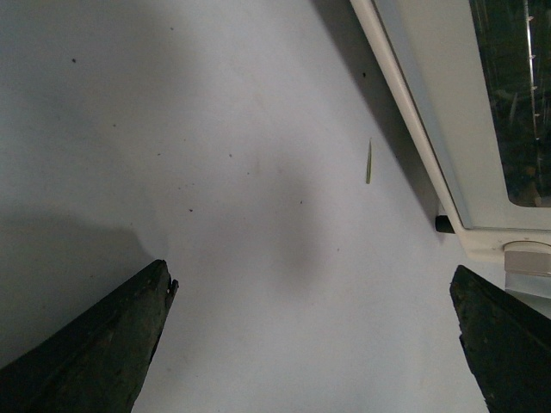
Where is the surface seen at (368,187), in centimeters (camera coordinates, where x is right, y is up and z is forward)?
(6.0, 1.6, 22.1)

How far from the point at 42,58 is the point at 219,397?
0.116m

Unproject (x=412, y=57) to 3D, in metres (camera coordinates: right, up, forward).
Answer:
(0.069, 0.078, 0.171)

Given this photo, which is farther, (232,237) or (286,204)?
(286,204)

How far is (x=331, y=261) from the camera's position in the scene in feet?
0.618

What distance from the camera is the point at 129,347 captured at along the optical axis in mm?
77

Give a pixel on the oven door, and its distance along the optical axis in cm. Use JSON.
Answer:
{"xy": [439, 113], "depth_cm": 19.6}

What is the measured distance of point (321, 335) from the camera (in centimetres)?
18.2

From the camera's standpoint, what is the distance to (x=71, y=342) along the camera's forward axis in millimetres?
67

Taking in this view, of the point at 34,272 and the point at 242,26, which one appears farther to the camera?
the point at 242,26

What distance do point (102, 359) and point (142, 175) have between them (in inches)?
2.00

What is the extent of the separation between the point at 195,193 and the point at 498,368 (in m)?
0.096

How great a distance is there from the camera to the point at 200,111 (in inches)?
4.53

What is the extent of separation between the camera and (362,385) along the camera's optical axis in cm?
22.4

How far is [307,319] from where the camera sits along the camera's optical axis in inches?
6.72

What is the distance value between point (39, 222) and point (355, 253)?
0.561 feet

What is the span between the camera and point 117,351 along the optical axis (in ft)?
0.241

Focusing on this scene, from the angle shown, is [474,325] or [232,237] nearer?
[474,325]
